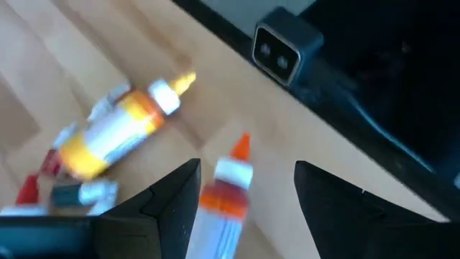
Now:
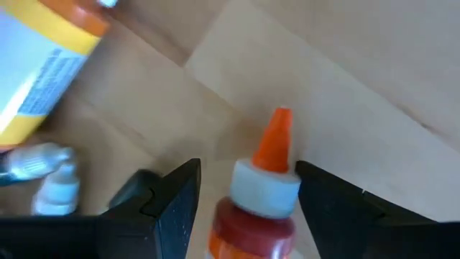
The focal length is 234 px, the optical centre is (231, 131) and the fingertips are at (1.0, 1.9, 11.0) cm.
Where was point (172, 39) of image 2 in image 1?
[195, 135]
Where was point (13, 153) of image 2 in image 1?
[82, 185]
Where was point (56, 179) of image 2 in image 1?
[102, 204]
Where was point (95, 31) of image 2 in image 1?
[156, 125]
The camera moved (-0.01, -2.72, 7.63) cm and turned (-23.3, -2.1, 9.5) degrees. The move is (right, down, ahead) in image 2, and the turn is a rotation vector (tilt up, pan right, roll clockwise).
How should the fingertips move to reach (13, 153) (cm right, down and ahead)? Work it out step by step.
Match in image 1: (82, 185)
Lens distortion: small
Without the rotation = (82, 185) rotated by (23.3, 2.1, -9.5) degrees = (100, 111)
Parallax in x = 100 - 13 = 87 px
Pixels from centre = 100 - 231 = -131 px
Depth = (focal length * move right - pixels from centre * move ahead) / parallax = (234 * (-0.01) - (-131) * 7.63) / 87 = (-2.34 - (-999.53)) / 87 = 997.19 / 87 = 11.5 cm
Right of the camera ≈ -10.9 cm
Down from the camera ≈ 1.1 cm
Offset = (right, down, depth) - fingertips = (-10.9, 1.1, 11.5) - (1.0, 1.9, 11.0) = (-11.9, -0.8, 0.5) cm
Between the fingers? no
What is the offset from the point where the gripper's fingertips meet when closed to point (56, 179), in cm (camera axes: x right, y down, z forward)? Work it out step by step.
Match in image 1: (102, 204)
Lens distortion: small
Without the rotation = (102, 204) rotated by (23.3, 2.1, -9.5) degrees = (125, 125)
Parallax in x = 125 - 56 = 69 px
Pixels from centre = 125 - 231 = -106 px
Depth = (focal length * move right - pixels from centre * move ahead) / parallax = (234 * (-0.01) - (-106) * 7.63) / 69 = (-2.34 - (-808.78)) / 69 = 806.44 / 69 = 11.7 cm
Right of the camera ≈ -8.9 cm
Down from the camera ≈ 2.4 cm
Offset = (right, down, depth) - fingertips = (-8.9, 2.4, 11.7) - (1.0, 1.9, 11.0) = (-9.9, 0.5, 0.7) cm
Between the fingers? no
